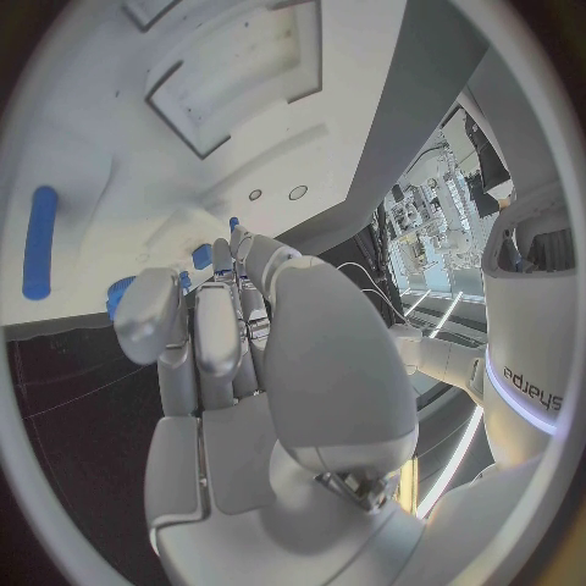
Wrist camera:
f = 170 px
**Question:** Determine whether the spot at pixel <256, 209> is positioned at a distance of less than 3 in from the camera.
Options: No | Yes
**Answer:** No

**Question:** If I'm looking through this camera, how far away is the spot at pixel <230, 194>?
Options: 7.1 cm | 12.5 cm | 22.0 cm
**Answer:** 12.5 cm

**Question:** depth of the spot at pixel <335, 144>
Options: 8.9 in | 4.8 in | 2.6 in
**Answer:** 4.8 in

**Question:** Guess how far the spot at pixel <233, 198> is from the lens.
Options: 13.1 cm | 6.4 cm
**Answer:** 13.1 cm

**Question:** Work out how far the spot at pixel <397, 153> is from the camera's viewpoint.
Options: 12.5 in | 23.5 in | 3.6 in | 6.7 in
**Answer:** 6.7 in

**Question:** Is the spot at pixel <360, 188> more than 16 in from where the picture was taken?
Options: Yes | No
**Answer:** No

